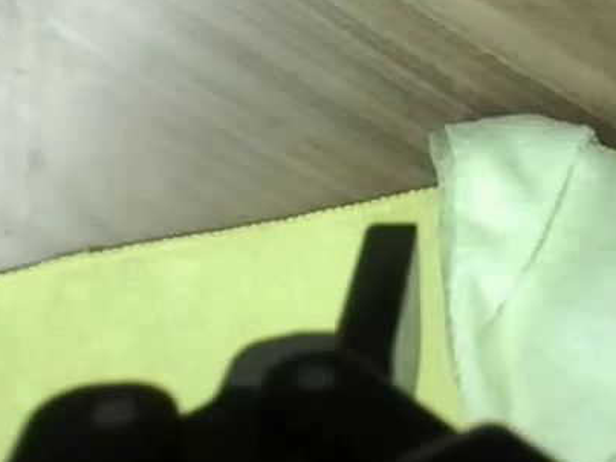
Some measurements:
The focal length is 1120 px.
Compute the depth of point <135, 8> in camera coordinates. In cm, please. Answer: Estimated at 34.1 centimeters.
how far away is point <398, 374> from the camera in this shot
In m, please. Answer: About 0.134 meters.
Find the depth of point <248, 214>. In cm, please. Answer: 34.8 centimeters from the camera.
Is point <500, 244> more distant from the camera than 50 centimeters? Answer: no
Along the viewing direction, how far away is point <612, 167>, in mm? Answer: 298 millimeters from the camera.
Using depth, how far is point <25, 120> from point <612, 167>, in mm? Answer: 174 millimeters
